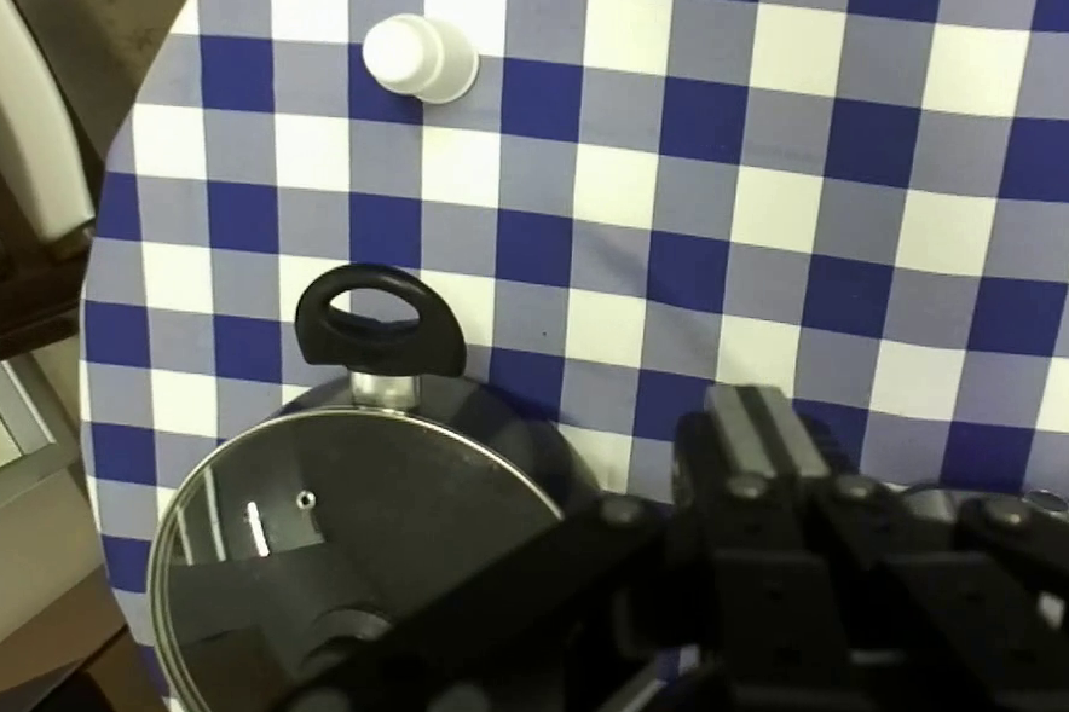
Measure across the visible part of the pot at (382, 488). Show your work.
Actual size ≈ 22.2 cm
Opposite edges: (156, 643), (464, 379)
Size in pixels = √((464 − 156)² + (643 − 379)²) = 406 px
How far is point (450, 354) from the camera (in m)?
0.43
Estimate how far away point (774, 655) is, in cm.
8.8
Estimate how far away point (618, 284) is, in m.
0.51
